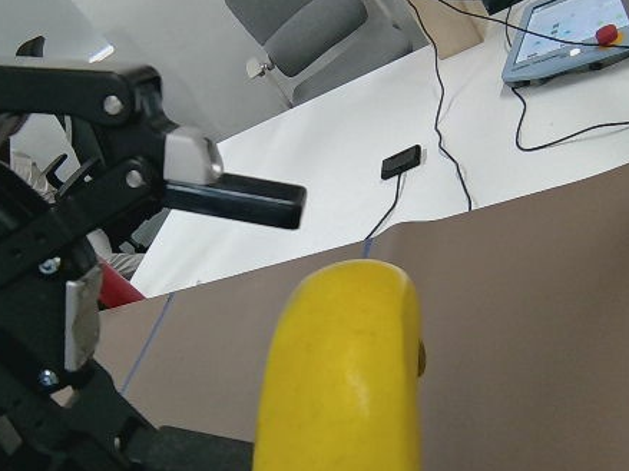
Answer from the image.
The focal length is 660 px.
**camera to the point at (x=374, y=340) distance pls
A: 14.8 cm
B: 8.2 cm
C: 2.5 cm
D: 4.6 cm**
A

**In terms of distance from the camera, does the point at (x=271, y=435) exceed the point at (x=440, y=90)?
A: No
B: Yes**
A

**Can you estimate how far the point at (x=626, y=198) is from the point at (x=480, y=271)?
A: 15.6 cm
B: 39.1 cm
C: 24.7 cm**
A

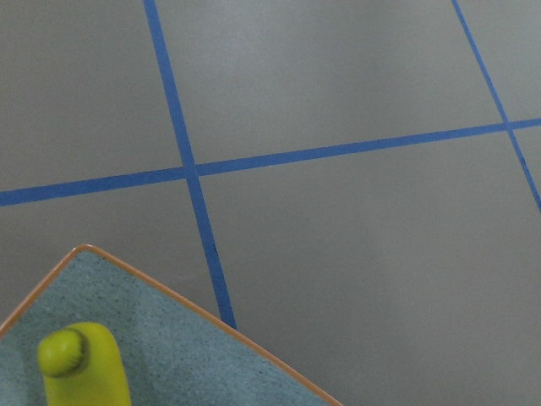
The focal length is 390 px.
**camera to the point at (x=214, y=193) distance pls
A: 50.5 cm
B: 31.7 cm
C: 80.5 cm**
B

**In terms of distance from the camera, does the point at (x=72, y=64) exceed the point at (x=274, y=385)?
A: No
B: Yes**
B

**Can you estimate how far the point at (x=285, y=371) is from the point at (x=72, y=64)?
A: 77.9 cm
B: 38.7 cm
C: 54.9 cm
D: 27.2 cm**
D

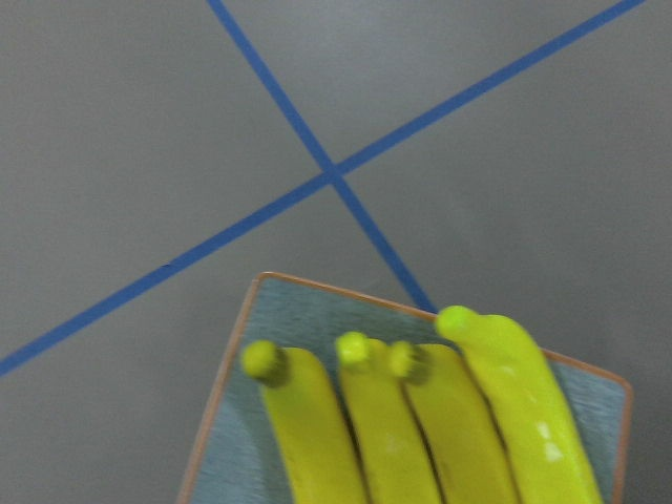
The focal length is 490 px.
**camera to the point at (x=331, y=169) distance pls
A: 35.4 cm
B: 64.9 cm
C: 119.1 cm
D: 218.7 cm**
A

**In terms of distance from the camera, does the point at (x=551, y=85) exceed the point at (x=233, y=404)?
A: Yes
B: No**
A

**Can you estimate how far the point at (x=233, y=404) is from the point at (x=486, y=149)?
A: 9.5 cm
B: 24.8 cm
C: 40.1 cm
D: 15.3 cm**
B

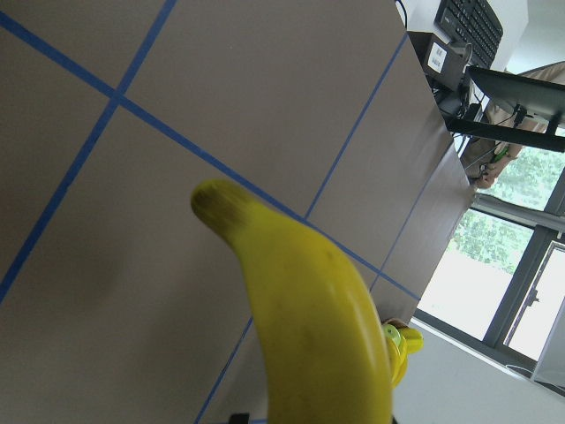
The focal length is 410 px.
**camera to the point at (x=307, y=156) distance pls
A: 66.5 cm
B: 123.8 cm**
A

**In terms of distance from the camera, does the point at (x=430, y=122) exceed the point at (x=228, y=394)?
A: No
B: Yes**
B

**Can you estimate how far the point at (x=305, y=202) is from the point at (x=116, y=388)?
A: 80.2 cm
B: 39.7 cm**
B

